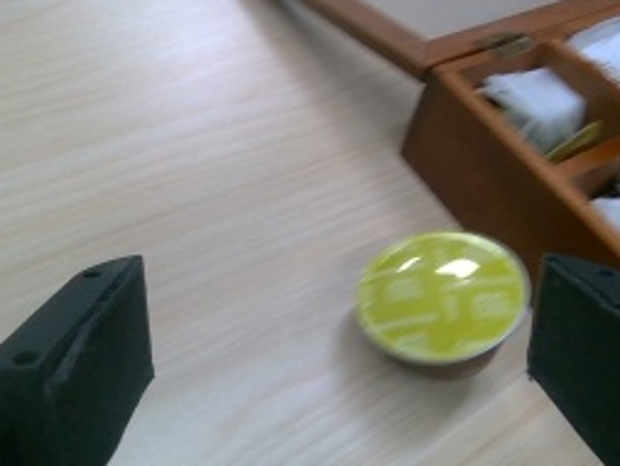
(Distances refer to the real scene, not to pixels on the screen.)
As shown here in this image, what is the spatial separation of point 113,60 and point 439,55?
0.521ft

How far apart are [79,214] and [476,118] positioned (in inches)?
6.26

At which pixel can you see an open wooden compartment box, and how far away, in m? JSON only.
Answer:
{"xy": [491, 172], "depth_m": 0.206}

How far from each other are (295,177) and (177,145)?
0.055 meters

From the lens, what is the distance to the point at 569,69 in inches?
9.14

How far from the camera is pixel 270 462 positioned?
0.167m

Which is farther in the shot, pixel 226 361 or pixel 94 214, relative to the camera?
pixel 94 214

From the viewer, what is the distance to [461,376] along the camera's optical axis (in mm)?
193

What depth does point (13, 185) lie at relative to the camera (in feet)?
0.704

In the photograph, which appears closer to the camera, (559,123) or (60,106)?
(559,123)

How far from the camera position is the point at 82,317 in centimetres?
7.4

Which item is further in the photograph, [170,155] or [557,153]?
[170,155]

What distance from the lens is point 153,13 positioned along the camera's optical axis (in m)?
0.294

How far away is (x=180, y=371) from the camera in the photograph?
18.0 centimetres

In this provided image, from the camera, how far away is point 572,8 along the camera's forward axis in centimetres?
26.1

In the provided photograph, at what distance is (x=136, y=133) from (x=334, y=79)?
106 millimetres

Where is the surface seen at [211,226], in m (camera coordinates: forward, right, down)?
(0.217, -0.040, -0.002)

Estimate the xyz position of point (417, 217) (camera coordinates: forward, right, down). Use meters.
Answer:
(0.235, 0.047, -0.007)
